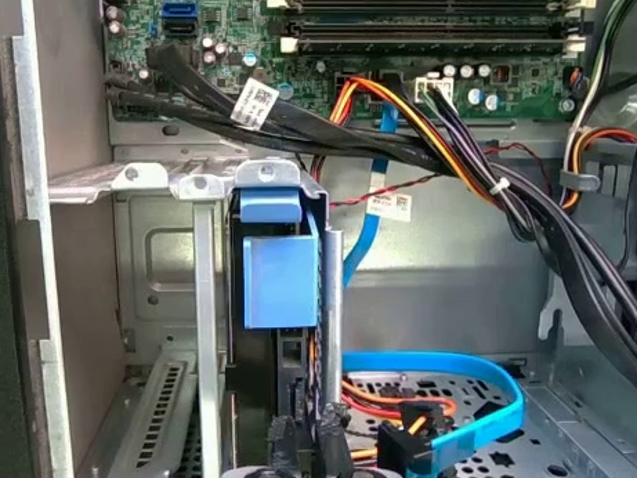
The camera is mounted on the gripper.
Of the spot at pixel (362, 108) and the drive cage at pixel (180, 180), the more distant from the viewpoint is the spot at pixel (362, 108).
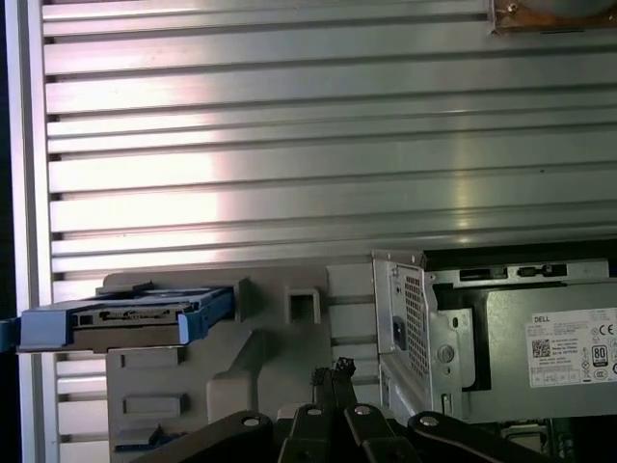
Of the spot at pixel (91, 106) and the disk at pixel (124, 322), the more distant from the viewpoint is the spot at pixel (91, 106).
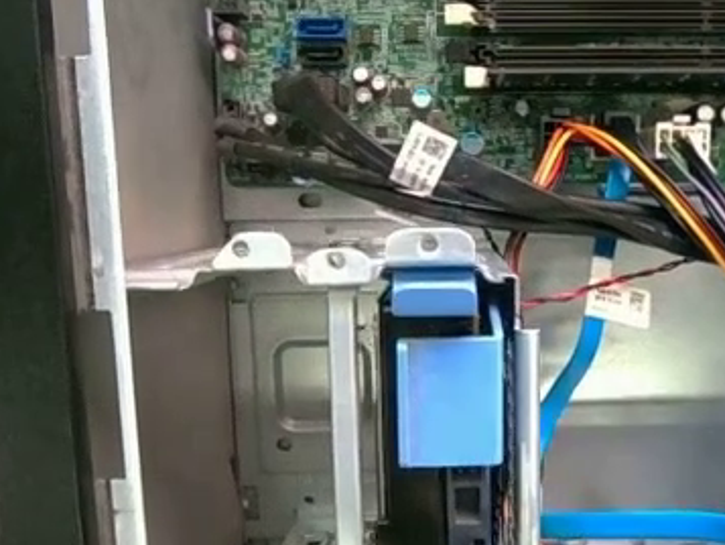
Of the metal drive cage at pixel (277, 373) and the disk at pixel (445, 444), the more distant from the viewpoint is the metal drive cage.
